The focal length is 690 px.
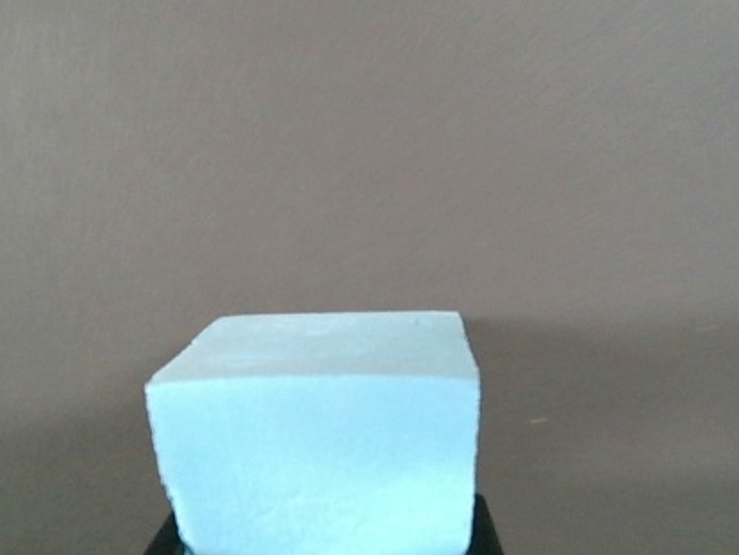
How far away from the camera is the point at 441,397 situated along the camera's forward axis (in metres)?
0.124

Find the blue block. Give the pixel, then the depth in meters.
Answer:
[315,452], 0.127 meters

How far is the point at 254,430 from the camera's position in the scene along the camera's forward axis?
5.00 inches

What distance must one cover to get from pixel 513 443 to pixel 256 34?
0.495 ft

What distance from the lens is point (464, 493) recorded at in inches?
5.02

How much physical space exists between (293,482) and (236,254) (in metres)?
0.100

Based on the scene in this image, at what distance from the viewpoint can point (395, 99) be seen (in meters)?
0.212

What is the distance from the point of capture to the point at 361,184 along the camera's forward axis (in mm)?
214

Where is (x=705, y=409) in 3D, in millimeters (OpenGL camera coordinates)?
(110, -43, -225)

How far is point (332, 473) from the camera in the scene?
12.8 cm

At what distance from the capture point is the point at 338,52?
0.210 m

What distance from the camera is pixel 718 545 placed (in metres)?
0.229

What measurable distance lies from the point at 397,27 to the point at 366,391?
12.9 centimetres

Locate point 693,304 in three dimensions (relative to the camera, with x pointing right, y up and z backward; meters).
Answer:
(0.104, -0.009, -0.221)

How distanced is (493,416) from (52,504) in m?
0.145
